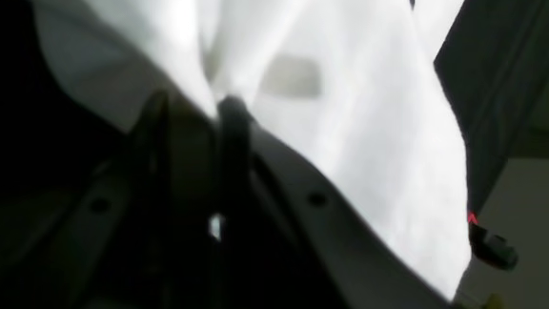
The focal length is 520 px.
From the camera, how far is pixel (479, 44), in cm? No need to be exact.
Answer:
37cm
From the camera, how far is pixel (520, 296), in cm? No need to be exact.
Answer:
176cm
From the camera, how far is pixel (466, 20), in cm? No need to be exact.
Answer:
33cm
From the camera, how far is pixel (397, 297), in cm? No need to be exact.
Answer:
7cm
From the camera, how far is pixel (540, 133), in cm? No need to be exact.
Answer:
192cm
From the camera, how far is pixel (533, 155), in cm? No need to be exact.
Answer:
191cm
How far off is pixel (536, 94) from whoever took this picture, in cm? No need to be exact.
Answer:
55cm
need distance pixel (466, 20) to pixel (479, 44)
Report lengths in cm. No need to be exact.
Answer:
4cm
